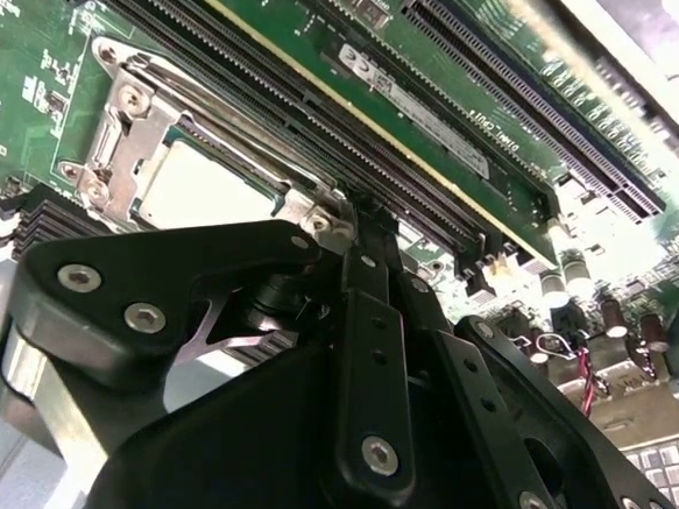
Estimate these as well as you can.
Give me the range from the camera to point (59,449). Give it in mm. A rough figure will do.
approximately 73 mm
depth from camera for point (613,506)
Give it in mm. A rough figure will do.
approximately 79 mm
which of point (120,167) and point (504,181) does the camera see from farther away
point (120,167)
